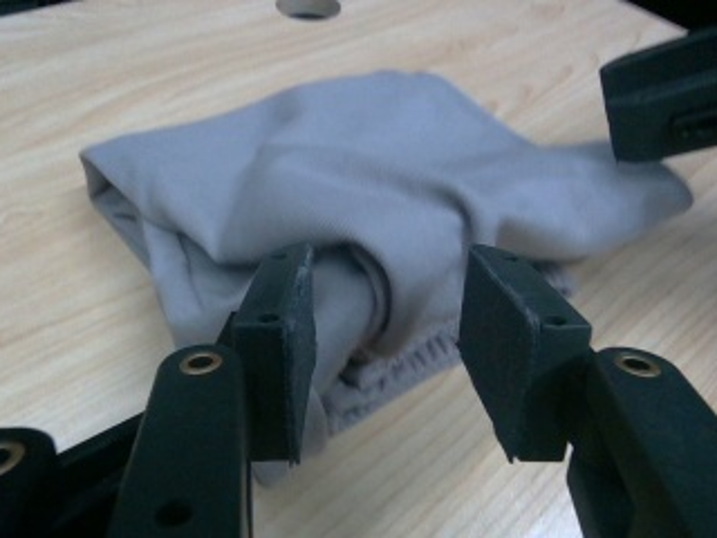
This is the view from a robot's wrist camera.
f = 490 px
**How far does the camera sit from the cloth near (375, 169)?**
roughly 17.8 centimeters

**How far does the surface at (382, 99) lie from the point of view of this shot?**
roughly 26.2 centimeters

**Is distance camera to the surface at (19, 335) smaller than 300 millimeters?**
yes

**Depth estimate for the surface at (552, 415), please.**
roughly 8.0 centimeters

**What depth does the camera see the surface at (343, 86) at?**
roughly 26.7 centimeters

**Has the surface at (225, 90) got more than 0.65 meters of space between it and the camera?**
no

